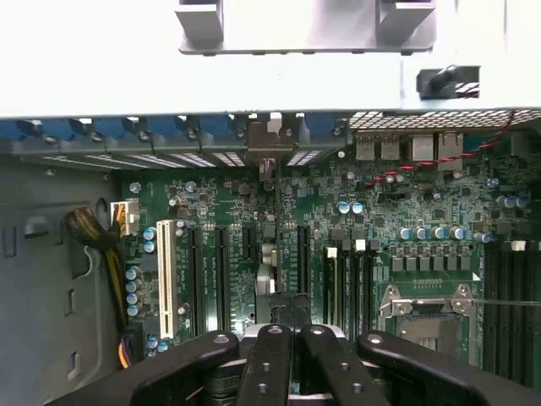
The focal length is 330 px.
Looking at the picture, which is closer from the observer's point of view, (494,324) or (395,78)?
(395,78)

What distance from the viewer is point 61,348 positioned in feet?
0.611

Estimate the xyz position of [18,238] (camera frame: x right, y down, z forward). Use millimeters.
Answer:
(-119, 15, 155)

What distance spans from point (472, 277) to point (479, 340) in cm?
5.0

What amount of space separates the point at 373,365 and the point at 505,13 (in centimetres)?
30.7

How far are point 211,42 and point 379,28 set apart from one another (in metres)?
0.130

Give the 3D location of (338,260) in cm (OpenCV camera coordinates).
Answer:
(5.1, 4.0, 24.9)

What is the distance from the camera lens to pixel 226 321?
0.833 ft

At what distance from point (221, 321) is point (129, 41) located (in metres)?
0.231

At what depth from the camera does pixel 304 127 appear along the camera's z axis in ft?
0.465

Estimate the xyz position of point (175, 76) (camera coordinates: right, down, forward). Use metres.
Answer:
(-0.028, -0.039, 0.099)

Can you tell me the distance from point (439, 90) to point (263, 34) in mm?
196

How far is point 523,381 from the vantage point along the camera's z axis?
0.258 m

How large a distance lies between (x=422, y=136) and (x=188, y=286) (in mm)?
198

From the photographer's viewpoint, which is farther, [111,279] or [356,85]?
[111,279]

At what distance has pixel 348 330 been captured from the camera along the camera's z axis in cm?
25.3

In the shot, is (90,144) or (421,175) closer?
(90,144)

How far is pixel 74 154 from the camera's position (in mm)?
148

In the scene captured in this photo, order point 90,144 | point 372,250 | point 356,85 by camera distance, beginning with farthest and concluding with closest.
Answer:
point 372,250
point 90,144
point 356,85

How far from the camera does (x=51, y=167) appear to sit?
0.586 ft

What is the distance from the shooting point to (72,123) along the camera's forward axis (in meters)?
0.130

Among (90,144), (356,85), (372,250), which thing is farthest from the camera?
(372,250)

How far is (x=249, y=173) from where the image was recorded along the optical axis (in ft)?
0.826
